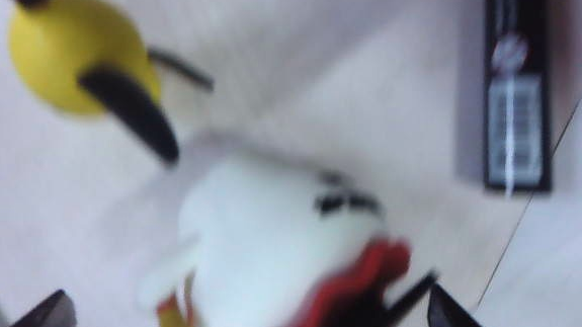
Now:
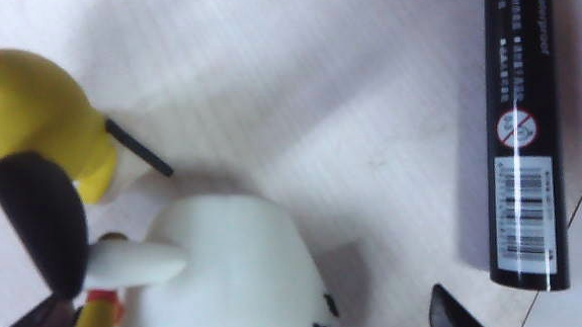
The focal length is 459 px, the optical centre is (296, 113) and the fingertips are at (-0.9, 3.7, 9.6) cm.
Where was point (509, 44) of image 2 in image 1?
out of view
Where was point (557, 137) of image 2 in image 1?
[547, 61]
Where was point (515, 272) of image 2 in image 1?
[506, 181]
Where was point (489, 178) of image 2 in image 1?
[484, 101]
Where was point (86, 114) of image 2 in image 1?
[135, 44]
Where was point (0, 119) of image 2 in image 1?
[66, 45]
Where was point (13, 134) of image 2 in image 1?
[79, 55]
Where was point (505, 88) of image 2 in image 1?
[500, 17]
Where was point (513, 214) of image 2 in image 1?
[505, 131]
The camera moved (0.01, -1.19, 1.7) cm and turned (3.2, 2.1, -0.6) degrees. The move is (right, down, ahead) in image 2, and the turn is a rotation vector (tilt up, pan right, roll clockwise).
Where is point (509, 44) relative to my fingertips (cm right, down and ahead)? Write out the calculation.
Match in image 1: out of view, so can't triangulate
Depth: about 11.9 cm
Right of the camera = (x - centre x) * depth / focal length = (509 - 296) * 11.9 / 459 = 5.5 cm
Down from the camera = (y - centre y) * depth / focal length = (44 - 113) * 11.9 / 459 = -1.8 cm
From the fingertips = (right, down, depth) - fingertips = (5.5, -1.8, 11.9) - (-0.9, 3.7, 9.6) = (6.4, -5.5, 2.3) cm
If I closed now, would that point be between the fingertips? no
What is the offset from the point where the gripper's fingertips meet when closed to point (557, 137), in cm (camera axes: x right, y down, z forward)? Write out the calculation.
Match in image 1: (547, 61)
Lens distortion: small
Corrected for the turn = (547, 61) rotated by (-3.2, -2.1, 0.6) degrees = (525, 90)
Shift in y = 90 - 137 = -47 px
Pixels from centre = 90 - 113 = -23 px
Depth = (focal length * move down - pixels from centre * move ahead) / shift = (459 * (-1.19) - (-23) * 1.7) / (-47) = (-546.21 - (-39.1)) / (-47) = -507.11 / (-47) = 10.8 cm
Right of the camera = (x - centre x) * depth / focal length = (557 - 296) * 10.8 / 459 = 6.1 cm
Down from the camera = (y - centre y) * depth / focal length = (137 - 113) * 10.8 / 459 = 0.6 cm
From the fingertips = (right, down, depth) - fingertips = (6.1, 0.6, 10.8) - (-0.9, 3.7, 9.6) = (7.0, -3.1, 1.2) cm
If I closed now, would that point be between the fingertips? no
